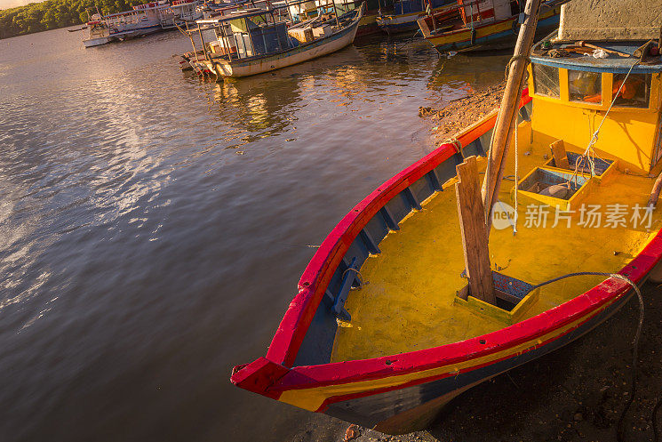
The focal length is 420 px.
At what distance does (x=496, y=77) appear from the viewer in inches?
832

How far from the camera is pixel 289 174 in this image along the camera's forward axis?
14504 mm

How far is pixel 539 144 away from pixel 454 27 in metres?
20.2

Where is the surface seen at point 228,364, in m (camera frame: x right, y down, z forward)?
(-1.79, 2.51, 7.43)

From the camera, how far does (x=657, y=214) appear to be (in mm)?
6484

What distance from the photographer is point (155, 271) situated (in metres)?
10.2

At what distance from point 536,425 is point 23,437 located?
750cm

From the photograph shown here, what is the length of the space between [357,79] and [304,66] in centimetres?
773

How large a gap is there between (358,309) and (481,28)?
2465 centimetres

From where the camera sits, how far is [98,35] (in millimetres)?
79104

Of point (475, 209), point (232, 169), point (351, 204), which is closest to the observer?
point (475, 209)

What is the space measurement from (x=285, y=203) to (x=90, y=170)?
1021cm

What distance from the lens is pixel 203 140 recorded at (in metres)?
19.7

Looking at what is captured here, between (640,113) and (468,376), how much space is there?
213 inches

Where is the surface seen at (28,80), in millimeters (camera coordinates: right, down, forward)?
(-33211, -15445, 46265)

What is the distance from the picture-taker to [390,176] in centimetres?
1290

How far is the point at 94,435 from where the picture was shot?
6.52 metres

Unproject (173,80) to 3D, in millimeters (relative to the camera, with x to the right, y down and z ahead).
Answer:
(-13144, -11742, 35110)

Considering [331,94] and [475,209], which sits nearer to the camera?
[475,209]

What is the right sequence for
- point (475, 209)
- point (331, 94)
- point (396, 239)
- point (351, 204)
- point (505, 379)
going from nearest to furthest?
point (475, 209)
point (505, 379)
point (396, 239)
point (351, 204)
point (331, 94)

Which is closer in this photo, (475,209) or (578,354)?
(475,209)

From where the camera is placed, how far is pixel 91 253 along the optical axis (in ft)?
37.2

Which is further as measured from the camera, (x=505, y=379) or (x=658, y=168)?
(x=658, y=168)
